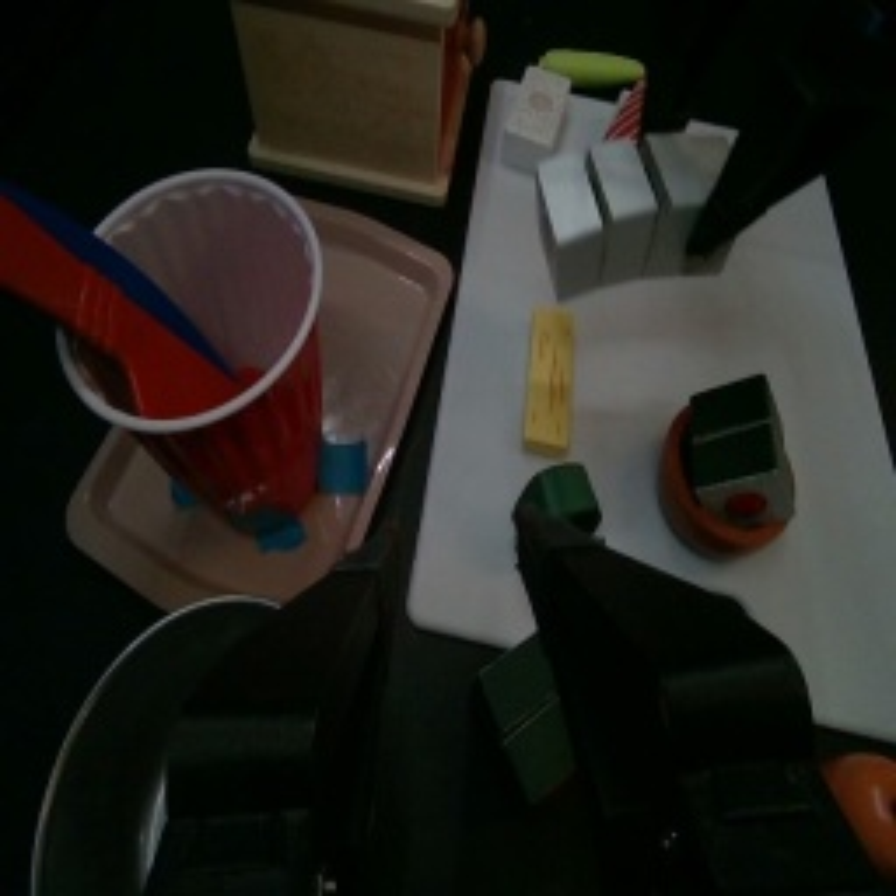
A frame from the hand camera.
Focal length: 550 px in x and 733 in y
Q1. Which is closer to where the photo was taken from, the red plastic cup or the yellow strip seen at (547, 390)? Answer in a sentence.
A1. Of the red plastic cup and the yellow strip seen at (547, 390), the one in front from the camera's view is the red plastic cup.

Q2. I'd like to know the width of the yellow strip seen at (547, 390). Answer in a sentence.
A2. The real-world width of the yellow strip seen at (547, 390) is close to 1.9 centimeters.

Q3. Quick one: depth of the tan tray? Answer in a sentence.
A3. The z-distance from the camera to the tan tray is 26.1 centimeters.

